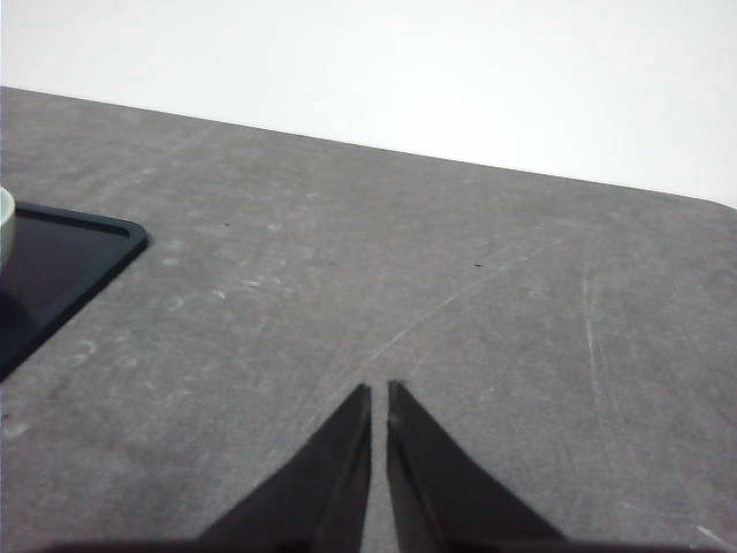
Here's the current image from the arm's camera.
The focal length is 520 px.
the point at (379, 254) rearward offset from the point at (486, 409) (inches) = 6
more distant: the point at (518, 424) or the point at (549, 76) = point at (549, 76)
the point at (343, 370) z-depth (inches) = 13
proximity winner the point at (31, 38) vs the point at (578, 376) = point at (578, 376)
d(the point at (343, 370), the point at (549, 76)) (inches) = 20
